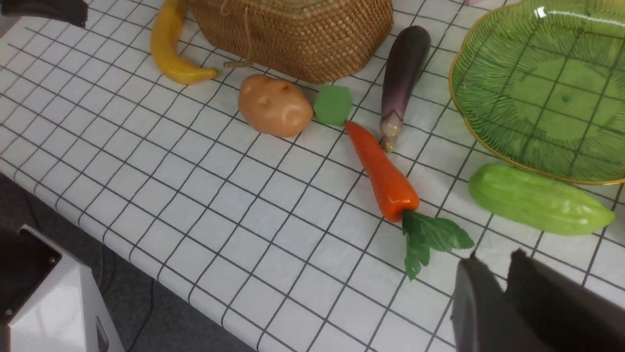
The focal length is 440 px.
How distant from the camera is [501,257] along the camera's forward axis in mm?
430

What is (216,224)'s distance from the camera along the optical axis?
20.30 inches

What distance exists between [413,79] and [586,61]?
0.640 feet

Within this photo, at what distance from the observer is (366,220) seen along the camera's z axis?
478 mm

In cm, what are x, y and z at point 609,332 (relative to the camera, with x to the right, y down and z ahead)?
(5.1, 2.6, 7.9)

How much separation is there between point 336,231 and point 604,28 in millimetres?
378

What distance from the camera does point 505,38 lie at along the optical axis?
528 mm

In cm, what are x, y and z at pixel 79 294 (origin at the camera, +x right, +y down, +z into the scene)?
(-29.0, 13.2, 53.2)

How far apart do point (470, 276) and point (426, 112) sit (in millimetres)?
446

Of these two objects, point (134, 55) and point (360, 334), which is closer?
point (360, 334)

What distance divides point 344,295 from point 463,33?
0.36 metres

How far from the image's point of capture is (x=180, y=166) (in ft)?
1.85

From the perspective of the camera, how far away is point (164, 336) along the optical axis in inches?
54.49

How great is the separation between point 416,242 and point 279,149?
209mm

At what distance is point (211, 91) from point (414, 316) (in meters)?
0.40

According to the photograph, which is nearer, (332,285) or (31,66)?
(332,285)

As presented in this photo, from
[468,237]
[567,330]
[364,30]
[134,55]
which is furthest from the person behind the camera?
[134,55]

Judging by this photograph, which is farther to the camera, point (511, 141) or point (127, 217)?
point (127, 217)

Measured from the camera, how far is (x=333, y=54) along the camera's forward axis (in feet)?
1.74

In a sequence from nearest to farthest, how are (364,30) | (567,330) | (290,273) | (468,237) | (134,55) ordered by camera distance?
(567,330)
(468,237)
(290,273)
(364,30)
(134,55)

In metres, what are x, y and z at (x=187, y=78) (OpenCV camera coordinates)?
(-0.185, -0.144, 0.611)

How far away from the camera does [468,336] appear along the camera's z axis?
0.08m

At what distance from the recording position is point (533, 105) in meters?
0.49
